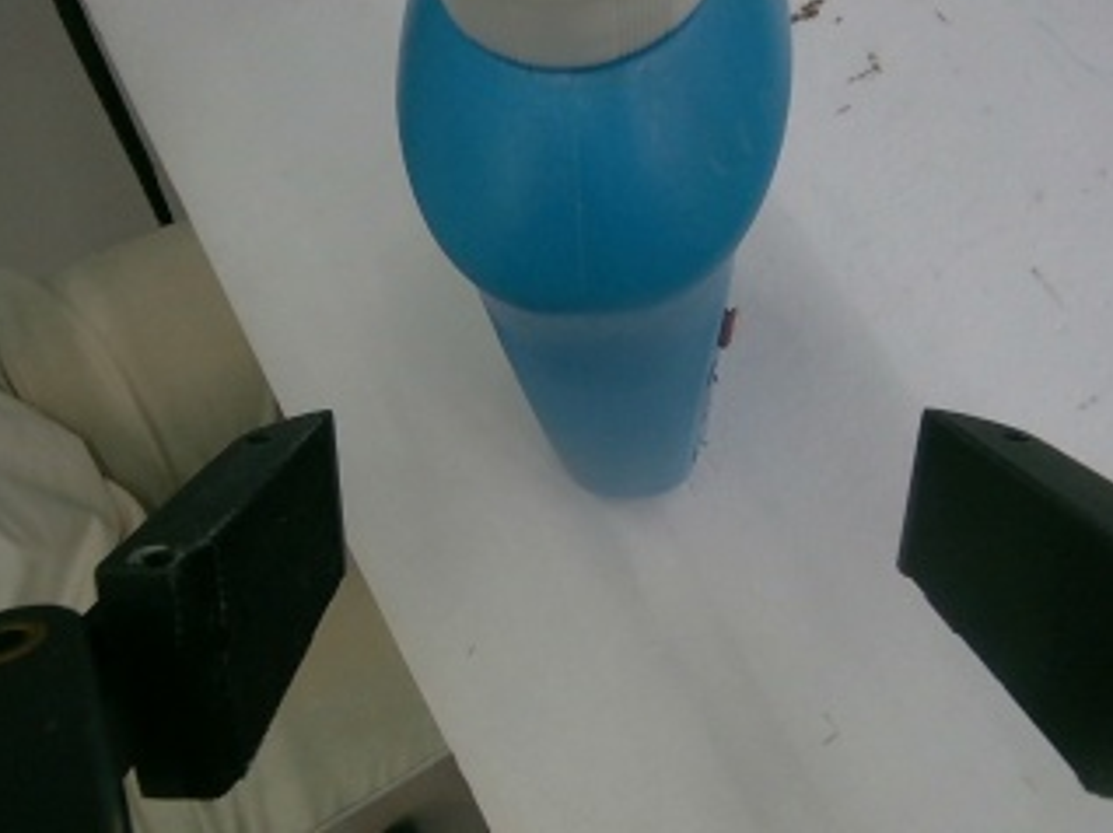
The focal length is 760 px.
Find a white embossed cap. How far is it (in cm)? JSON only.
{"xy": [551, 29], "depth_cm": 7.5}
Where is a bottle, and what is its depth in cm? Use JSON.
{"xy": [596, 103], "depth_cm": 8.3}
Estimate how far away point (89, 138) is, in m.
1.100
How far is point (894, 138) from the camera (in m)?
0.262
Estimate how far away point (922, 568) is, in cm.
9.8
